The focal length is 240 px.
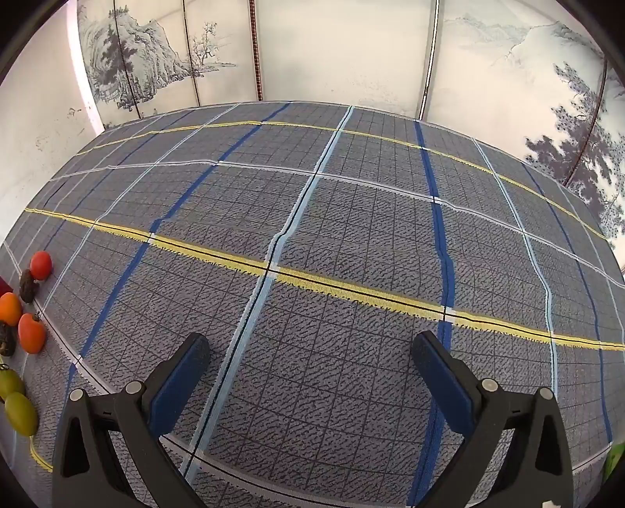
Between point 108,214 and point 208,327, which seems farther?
point 108,214

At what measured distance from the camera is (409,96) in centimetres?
50.3

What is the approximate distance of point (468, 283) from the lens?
131 mm

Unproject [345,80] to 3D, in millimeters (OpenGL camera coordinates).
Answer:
(98, 519, -520)

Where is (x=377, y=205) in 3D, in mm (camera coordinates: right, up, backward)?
(50, 46, -173)

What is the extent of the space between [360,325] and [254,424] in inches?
2.80

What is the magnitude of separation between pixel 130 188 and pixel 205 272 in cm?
17.8

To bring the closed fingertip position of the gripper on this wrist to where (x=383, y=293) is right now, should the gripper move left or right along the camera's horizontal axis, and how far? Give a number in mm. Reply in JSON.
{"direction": "right", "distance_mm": 39}

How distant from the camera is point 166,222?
0.540 ft

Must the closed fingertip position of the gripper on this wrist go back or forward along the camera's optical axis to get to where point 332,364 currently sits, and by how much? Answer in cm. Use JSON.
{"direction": "back", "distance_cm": 2.3}

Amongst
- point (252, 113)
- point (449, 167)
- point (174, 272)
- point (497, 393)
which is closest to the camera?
point (497, 393)

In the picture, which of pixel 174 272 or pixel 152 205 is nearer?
pixel 174 272

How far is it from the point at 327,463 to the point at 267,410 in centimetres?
3.7

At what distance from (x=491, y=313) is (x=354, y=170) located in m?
0.16

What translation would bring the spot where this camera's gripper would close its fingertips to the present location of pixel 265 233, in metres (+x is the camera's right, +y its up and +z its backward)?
(-0.031, 0.057, -0.026)

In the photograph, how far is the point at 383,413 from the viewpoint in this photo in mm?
91

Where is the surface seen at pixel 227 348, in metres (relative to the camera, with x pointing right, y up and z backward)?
(-0.042, -0.042, -0.110)

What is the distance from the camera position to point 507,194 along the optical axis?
0.20 m

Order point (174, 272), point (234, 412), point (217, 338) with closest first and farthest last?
1. point (234, 412)
2. point (217, 338)
3. point (174, 272)

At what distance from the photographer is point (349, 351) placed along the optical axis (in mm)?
110

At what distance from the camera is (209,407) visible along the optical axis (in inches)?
3.62

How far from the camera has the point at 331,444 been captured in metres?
0.08

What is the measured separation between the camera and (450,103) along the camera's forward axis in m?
0.46

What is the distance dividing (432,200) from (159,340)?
0.728ft

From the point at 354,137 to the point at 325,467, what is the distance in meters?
0.29

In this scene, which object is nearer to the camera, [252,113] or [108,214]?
[108,214]

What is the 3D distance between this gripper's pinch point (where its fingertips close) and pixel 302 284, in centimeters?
2.7
